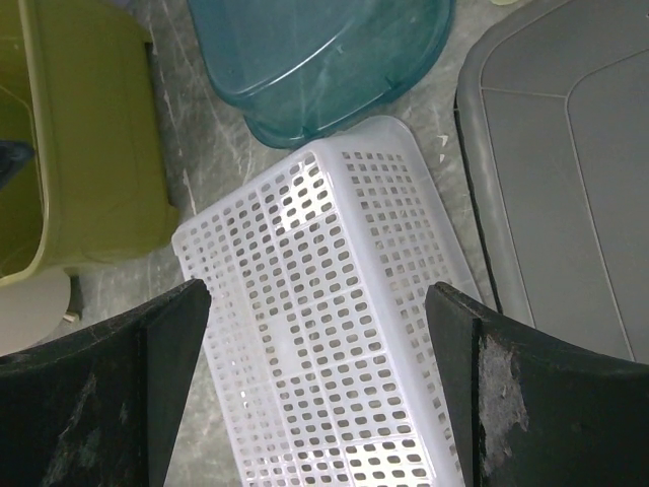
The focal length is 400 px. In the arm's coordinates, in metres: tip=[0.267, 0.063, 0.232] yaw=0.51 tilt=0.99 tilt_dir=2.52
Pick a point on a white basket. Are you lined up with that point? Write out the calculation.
White basket: pixel (318, 259)
Spot straight below the gripper: (471, 256)
Offset right in the picture: about -0.085 m
Offset up in the picture: about -0.001 m
Picture right, in the arm's axes = (cos(yaw), sin(yaw)) = (cos(0.51), sin(0.51)) = (0.873, 0.488)
Picture up, in the arm's axes = (-sin(yaw), cos(yaw)) = (-0.488, 0.873)
Move = offset right * picture right + offset up * picture up = -0.085 * (0.873, 0.488) + (-0.001) * (-0.488, 0.873) = (-0.074, -0.042) m
New position = tip + move = (0.267, 0.063) + (-0.074, -0.042) = (0.193, 0.021) m
Length of the move = sqrt((-0.074)^2 + (-0.042)^2) = 0.085 m
Lined up (within 0.02 m)? 0.085 >= 0.02, so no
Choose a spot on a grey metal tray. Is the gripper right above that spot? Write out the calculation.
Grey metal tray: pixel (553, 112)
Spot straight below the gripper: (471, 256)
Offset right in the picture: about 0.064 m
Offset up in the picture: about 0.097 m
Picture right, in the arm's axes = (cos(yaw), sin(yaw)) = (cos(0.51), sin(0.51)) = (0.873, 0.488)
Picture up, in the arm's axes = (-sin(yaw), cos(yaw)) = (-0.488, 0.873)
Move = offset right * picture right + offset up * picture up = 0.064 * (0.873, 0.488) + 0.097 * (-0.488, 0.873) = (0.009, 0.116) m
New position = tip + move = (0.267, 0.063) + (0.009, 0.116) = (0.276, 0.179) m
Length of the move = sqrt(0.009^2 + 0.116^2) = 0.116 m
Lined up (within 0.02 m)? 0.116 >= 0.02, so no
